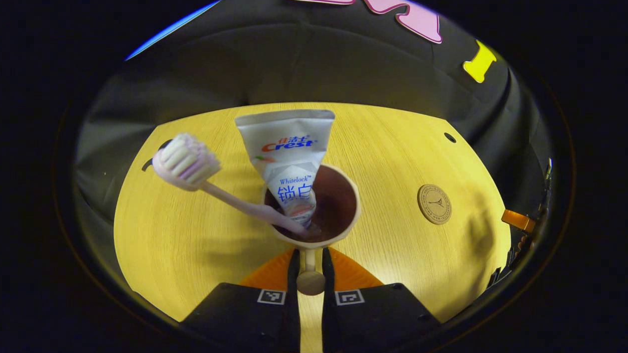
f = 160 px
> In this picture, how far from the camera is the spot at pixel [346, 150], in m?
0.287
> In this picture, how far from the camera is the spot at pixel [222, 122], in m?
0.302
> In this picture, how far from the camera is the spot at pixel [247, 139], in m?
0.072
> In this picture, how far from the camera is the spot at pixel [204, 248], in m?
0.154
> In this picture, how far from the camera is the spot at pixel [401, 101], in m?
0.374
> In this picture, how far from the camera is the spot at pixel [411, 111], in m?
0.420
